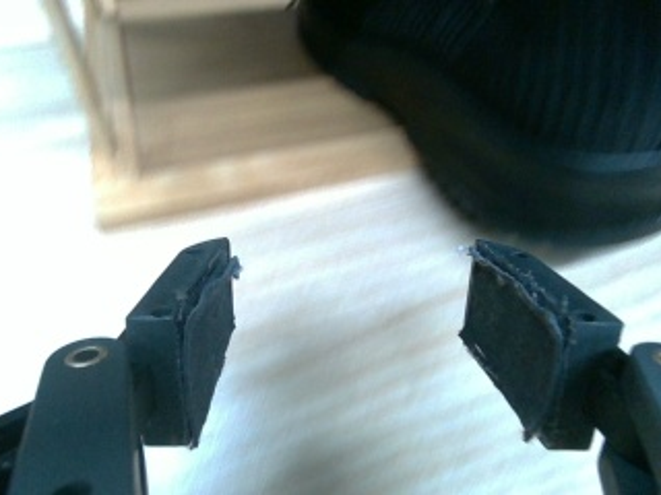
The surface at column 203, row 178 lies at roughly 0.19 metres from the camera.
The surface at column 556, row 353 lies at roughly 0.08 metres from the camera.
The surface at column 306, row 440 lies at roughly 0.14 metres from the camera.
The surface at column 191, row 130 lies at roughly 0.22 metres from the camera.
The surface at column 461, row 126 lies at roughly 0.18 metres from the camera.
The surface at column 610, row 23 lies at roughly 0.14 metres from the camera.
